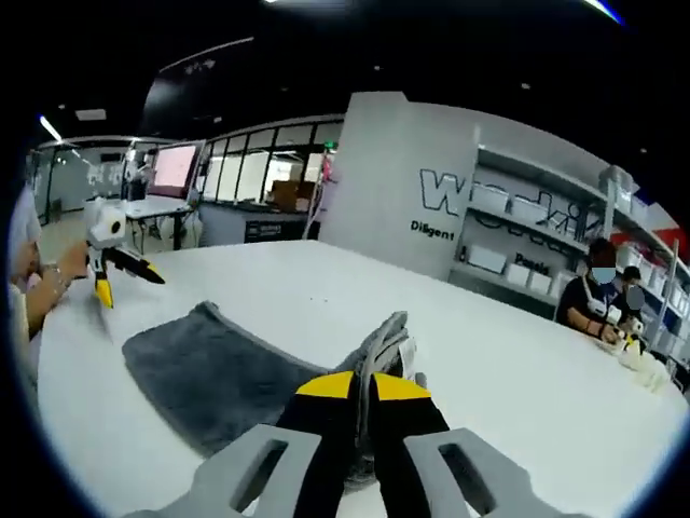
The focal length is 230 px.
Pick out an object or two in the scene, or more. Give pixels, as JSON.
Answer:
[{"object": "towel", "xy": [210, 372]}]

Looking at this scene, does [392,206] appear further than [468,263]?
Yes

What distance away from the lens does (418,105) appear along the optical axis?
7.202ft

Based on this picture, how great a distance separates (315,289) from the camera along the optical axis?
55.6cm

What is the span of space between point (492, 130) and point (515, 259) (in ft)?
5.040

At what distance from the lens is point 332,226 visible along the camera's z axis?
2785 millimetres

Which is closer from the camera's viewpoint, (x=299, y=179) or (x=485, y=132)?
(x=485, y=132)

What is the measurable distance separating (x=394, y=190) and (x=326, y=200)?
0.839 m

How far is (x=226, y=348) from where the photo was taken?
22.8cm

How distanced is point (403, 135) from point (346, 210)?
1172mm

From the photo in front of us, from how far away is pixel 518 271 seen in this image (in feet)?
5.980

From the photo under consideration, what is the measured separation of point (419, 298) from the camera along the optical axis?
0.673 m

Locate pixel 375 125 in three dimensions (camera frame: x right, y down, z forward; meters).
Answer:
(0.212, -1.765, 2.400)

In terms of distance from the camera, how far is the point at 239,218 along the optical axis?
1.994 metres

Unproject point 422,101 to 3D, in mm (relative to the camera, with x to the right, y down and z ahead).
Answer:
(784, -2065, 2179)

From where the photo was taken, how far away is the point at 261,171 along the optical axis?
4021mm

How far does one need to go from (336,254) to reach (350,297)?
459mm

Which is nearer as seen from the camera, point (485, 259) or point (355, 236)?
point (485, 259)
